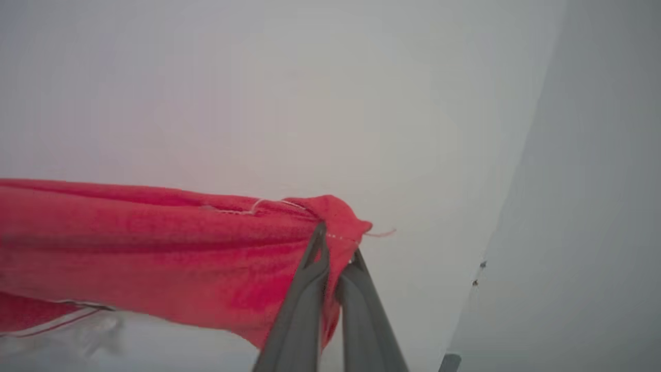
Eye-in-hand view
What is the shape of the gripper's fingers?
The fingers are long and taper towards narrow tips.
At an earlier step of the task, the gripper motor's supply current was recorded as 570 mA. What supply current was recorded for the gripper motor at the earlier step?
570 mA
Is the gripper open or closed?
Closed on the fabric
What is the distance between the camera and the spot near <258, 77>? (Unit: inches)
12.1
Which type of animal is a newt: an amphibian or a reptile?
A newt is an amphibian.
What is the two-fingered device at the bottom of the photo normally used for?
Grasping and holding objects
